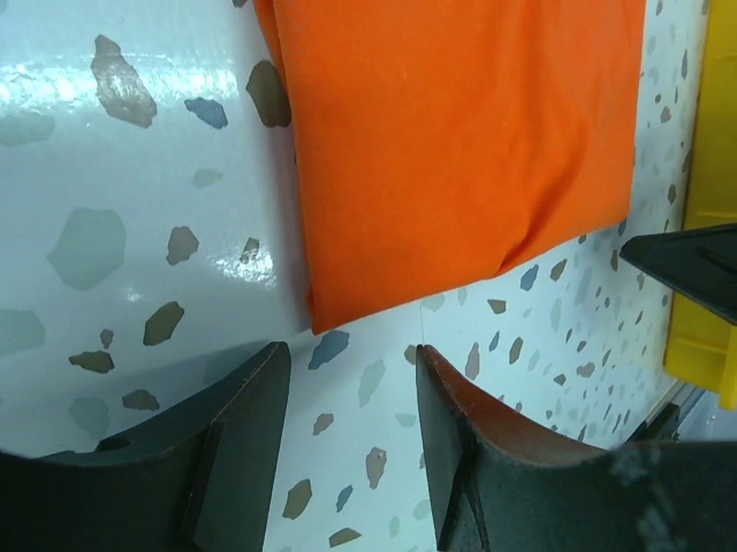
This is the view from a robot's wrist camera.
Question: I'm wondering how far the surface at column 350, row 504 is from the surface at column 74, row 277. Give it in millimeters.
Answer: 142 millimeters

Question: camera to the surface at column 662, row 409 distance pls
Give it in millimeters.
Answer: 478 millimeters

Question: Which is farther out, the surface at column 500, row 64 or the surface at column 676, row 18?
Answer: the surface at column 676, row 18

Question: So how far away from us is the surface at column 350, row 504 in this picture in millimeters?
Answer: 192 millimeters

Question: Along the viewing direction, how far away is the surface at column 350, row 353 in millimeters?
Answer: 175 millimeters

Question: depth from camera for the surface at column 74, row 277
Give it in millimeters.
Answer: 110 millimeters

